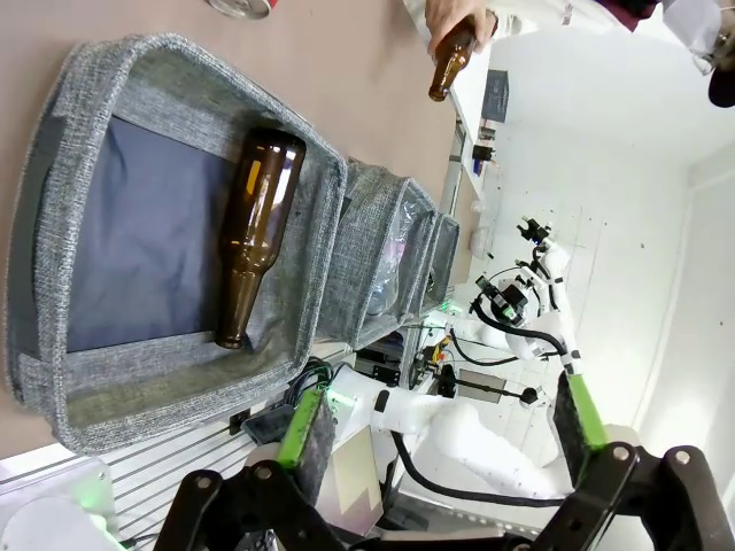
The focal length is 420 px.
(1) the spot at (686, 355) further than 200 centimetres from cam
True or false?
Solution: True
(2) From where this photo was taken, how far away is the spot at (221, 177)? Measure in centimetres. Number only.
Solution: 33.3
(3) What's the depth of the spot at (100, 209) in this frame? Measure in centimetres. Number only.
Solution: 23.0
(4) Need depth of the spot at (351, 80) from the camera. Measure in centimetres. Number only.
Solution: 51.6
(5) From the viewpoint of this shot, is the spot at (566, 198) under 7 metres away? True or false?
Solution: True
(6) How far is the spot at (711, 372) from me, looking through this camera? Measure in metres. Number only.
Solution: 2.034
